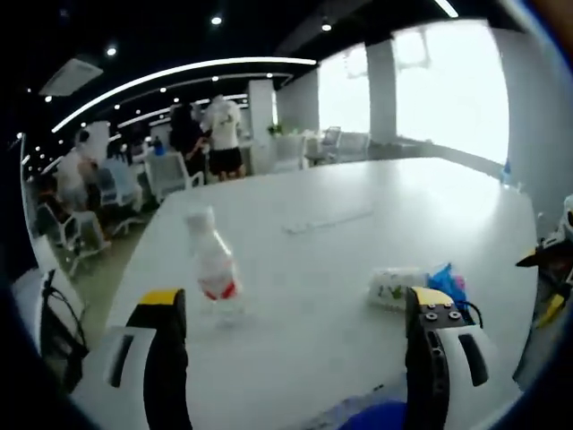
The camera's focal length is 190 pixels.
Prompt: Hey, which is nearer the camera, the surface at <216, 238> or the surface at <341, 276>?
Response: Comparing how far the surface at <216, 238> and the surface at <341, 276> are from the camera, the nearer is the surface at <216, 238>.

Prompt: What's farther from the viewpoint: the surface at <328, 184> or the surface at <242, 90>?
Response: Seen from the camera, of the surface at <328, 184> and the surface at <242, 90> the further one is the surface at <242, 90>.

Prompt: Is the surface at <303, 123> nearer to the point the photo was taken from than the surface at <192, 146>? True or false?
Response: false

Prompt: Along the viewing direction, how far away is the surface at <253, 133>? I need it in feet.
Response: The distance between the lens and the surface at <253, 133> is 16.9 ft.

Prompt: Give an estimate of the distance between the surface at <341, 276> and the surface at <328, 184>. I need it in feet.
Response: The 3D distance between the surface at <341, 276> and the surface at <328, 184> comes to 1.8 ft.

